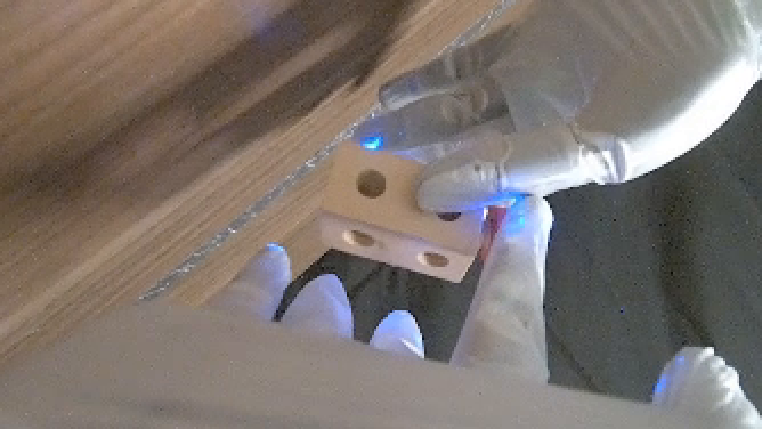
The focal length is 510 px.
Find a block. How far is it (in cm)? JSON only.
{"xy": [393, 213], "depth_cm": 18.8}
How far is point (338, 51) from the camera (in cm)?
25.9
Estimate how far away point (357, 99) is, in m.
0.32
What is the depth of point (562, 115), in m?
0.21
